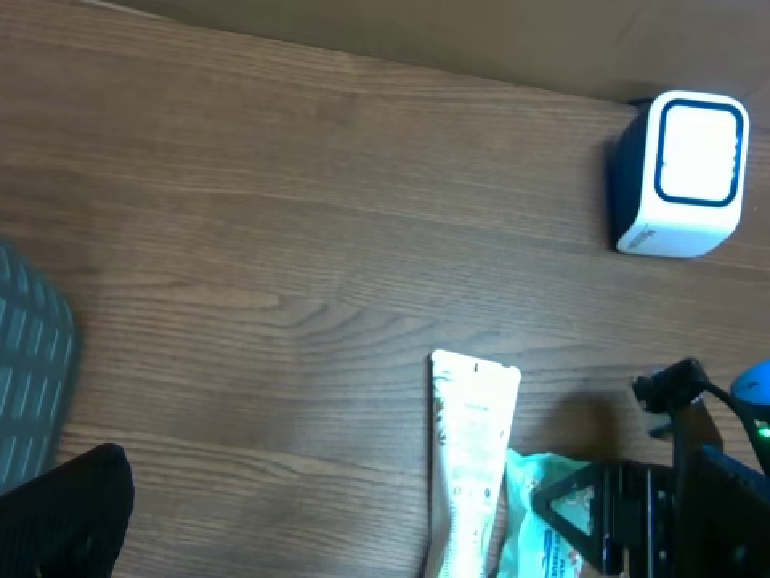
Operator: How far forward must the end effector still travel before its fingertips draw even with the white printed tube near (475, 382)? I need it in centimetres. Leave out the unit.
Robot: 27.3
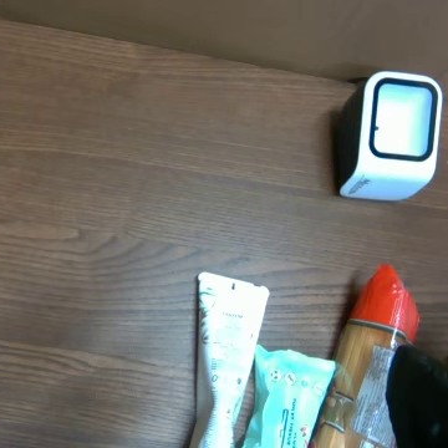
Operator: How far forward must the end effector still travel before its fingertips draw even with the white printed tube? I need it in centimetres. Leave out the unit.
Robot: 26.7
